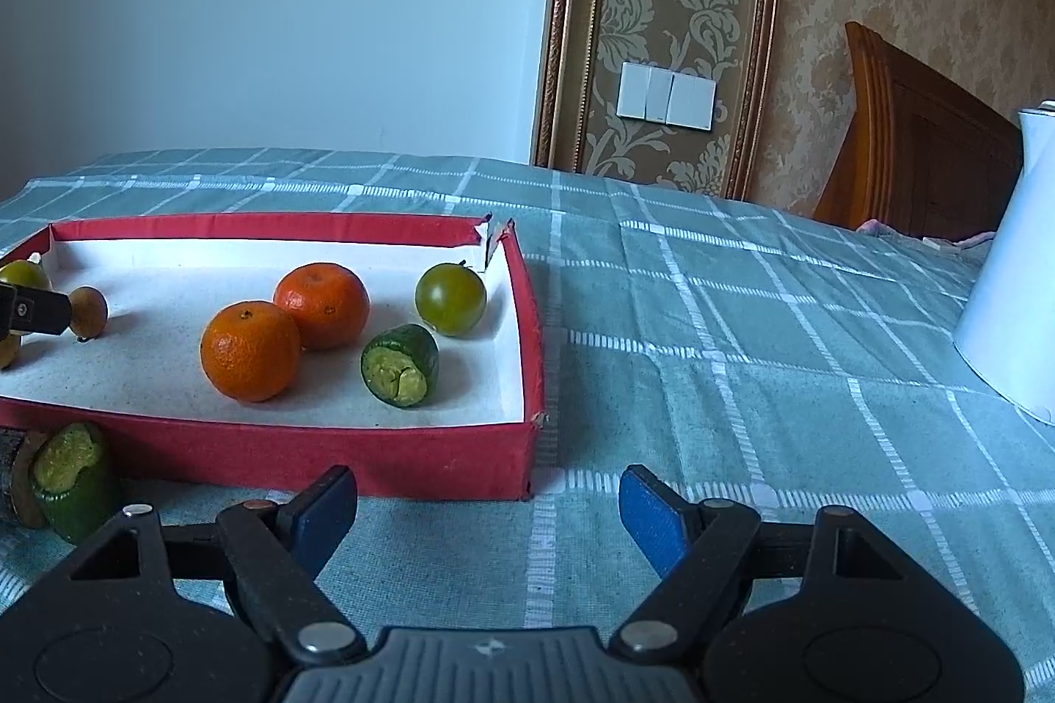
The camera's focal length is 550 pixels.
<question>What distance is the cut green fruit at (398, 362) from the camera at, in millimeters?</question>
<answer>~212mm</answer>
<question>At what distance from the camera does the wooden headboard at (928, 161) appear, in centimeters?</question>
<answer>~85.2cm</answer>
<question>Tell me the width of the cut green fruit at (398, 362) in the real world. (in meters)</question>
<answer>~0.031m</answer>
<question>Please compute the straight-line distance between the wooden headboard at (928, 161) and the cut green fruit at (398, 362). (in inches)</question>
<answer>~48.8in</answer>
